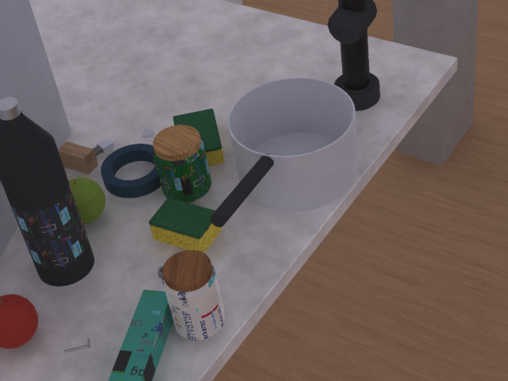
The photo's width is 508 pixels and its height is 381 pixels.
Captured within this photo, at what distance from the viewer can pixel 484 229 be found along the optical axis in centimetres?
270.3

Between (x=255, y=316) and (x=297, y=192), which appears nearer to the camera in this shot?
(x=255, y=316)

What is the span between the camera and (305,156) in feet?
4.648

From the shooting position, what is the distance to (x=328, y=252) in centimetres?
271.4

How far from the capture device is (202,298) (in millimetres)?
1269

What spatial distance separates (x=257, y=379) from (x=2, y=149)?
51.26 inches

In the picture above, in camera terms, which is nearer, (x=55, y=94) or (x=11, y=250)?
(x=11, y=250)

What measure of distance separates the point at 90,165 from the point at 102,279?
260 mm

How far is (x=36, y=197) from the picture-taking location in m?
1.317

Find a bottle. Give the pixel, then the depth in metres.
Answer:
(42,198), 1.321 metres

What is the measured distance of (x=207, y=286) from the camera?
4.157 feet

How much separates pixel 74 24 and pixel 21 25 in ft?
1.579

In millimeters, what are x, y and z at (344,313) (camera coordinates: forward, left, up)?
(2541, -242, -326)

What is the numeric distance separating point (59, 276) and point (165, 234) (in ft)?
0.555

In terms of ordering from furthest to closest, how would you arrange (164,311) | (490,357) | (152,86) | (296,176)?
(490,357)
(152,86)
(296,176)
(164,311)

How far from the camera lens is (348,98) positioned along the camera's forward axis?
4.944 feet

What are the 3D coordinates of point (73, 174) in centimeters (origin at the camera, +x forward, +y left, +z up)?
(162.9, 30.8, 2.8)

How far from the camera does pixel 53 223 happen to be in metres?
1.355
